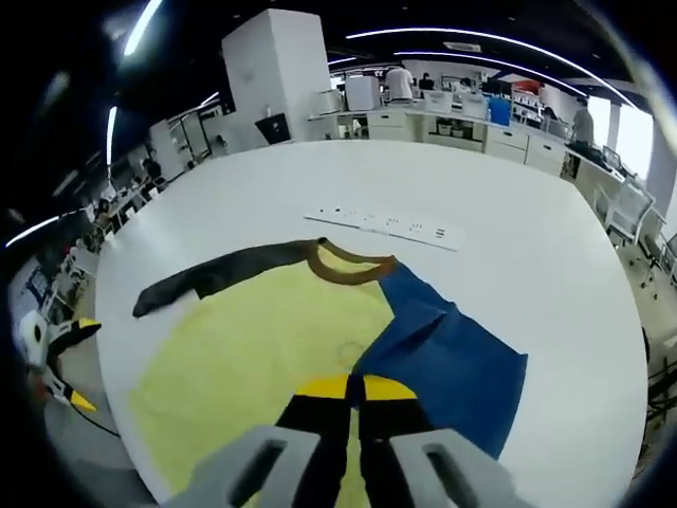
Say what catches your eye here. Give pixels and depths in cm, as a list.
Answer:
- thin marked strip [386, 222]: 38.5 cm
- white table [508, 201]: 40.0 cm

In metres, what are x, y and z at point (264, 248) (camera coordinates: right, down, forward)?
(-0.151, -0.039, 0.373)

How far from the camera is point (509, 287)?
251 millimetres

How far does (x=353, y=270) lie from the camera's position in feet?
1.000

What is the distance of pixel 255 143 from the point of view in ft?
8.346

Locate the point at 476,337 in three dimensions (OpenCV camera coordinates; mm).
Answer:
(140, 74, 212)

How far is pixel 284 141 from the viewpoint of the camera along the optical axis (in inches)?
88.55

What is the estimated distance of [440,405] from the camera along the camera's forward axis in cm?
16.5

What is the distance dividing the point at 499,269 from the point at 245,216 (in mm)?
535

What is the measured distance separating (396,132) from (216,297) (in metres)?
2.199

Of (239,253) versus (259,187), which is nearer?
(239,253)

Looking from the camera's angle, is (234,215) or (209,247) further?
(234,215)

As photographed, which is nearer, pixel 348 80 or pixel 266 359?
pixel 266 359

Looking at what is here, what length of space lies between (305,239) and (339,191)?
0.187 m

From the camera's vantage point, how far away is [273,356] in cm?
23.1

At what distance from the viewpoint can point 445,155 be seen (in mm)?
629

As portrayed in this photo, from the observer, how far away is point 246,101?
2.101m

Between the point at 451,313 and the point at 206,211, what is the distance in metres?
0.705
